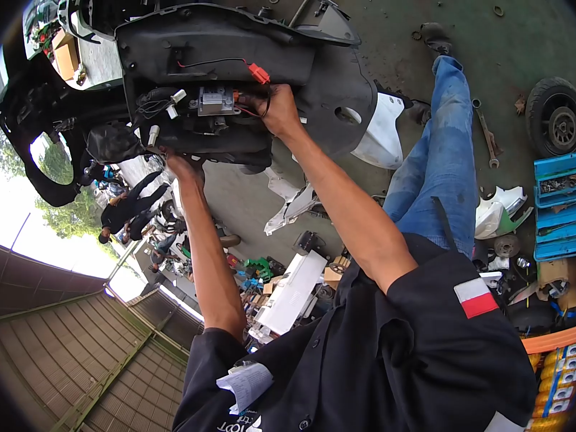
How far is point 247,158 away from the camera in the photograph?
0.584 m

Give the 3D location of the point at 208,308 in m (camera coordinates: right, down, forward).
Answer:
(-0.139, 0.159, 0.342)

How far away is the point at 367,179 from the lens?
53.21 inches

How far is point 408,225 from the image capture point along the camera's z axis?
1.392 feet

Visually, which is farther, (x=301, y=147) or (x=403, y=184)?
(x=403, y=184)

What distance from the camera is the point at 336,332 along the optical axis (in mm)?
218

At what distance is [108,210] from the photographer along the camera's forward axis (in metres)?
2.604

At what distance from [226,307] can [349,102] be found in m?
0.455

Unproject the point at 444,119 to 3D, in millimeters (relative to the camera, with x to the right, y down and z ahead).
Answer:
(404, -254, 432)

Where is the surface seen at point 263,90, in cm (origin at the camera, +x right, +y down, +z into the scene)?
(-4.5, -21.7, 34.1)

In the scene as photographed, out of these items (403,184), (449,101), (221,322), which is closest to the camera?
(221,322)

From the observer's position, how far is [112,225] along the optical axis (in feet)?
8.843

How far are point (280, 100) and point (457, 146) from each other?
0.413m

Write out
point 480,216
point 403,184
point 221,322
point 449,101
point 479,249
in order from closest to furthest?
point 221,322 → point 449,101 → point 403,184 → point 480,216 → point 479,249

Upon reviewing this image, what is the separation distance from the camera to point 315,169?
344 mm

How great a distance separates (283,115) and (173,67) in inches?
8.06

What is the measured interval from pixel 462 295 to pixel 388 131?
50.4cm

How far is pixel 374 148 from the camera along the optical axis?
0.573 meters

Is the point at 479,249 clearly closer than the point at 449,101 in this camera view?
No

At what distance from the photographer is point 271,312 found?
2100 mm

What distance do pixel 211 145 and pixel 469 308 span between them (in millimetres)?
555

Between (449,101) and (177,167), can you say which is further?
(449,101)

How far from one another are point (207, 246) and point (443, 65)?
3.061ft
